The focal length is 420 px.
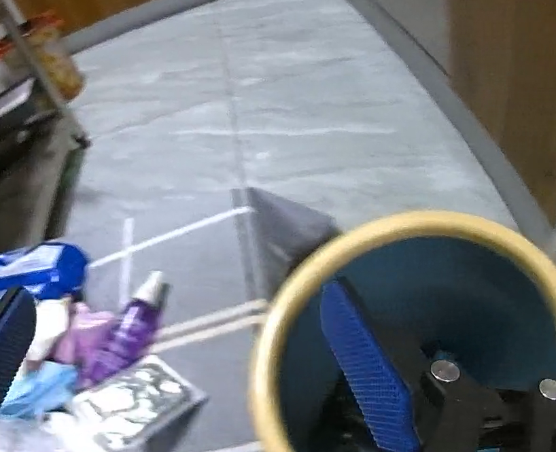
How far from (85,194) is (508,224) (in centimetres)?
88.0

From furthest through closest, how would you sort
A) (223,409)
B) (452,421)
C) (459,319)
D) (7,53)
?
(7,53) → (459,319) → (223,409) → (452,421)

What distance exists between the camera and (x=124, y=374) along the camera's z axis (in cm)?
32.4

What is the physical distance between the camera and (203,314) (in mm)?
376

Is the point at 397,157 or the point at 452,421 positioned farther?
the point at 397,157

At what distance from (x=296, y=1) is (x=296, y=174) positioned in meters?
0.846

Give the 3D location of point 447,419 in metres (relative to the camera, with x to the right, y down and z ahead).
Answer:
(0.034, 0.037, 0.070)

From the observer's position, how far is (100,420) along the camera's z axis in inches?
10.97

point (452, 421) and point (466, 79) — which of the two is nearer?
point (452, 421)

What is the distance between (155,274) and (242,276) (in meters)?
0.086

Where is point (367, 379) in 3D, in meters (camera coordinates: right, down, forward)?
(0.023, 0.037, 0.094)

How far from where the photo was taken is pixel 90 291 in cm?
42.2

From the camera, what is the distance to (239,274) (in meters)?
0.395

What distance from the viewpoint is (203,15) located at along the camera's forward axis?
1.429m

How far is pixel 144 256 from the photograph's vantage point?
438mm

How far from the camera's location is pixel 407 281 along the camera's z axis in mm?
389

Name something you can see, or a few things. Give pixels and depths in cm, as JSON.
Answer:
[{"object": "foil wrapper", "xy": [139, 398], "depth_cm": 30.2}, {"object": "bottle", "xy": [132, 327], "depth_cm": 35.5}, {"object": "bin", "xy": [418, 221], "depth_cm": 34.7}]

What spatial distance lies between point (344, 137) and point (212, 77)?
0.477 meters
